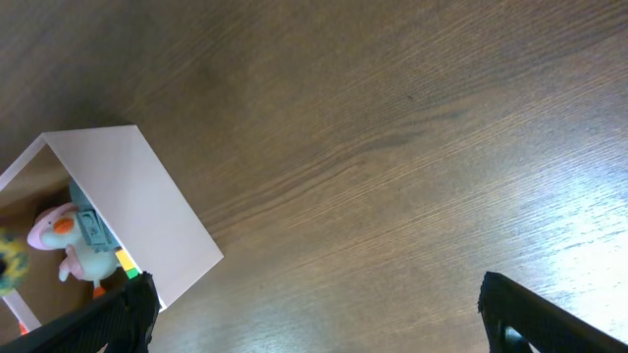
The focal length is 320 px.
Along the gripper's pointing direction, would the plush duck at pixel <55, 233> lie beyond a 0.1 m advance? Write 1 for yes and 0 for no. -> 1
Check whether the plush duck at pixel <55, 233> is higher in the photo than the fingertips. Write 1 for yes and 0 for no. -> 1
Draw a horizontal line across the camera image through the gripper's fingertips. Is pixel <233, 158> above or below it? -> above
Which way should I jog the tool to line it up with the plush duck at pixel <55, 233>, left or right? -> left
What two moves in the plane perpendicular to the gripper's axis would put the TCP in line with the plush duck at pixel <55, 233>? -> left 0.303 m; down 0.146 m
